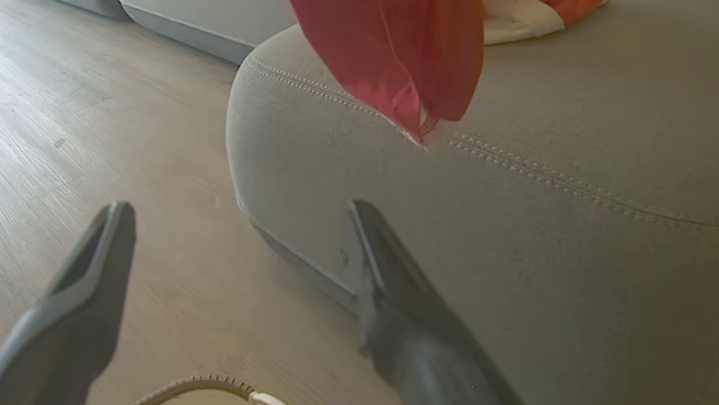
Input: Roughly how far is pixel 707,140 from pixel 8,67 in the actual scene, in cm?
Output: 167.8 cm.
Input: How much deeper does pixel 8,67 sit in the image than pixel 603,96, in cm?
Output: 96.6 cm.
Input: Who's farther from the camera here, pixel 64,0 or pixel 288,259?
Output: Pixel 64,0.
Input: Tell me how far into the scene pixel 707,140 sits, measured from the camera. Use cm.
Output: 42.7 cm.
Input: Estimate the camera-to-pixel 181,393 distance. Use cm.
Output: 47.7 cm.
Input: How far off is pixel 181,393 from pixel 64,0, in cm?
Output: 194.2 cm.
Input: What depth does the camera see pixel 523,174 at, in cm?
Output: 43.8 cm.
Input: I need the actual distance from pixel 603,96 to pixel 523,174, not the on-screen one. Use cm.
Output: 9.8 cm.
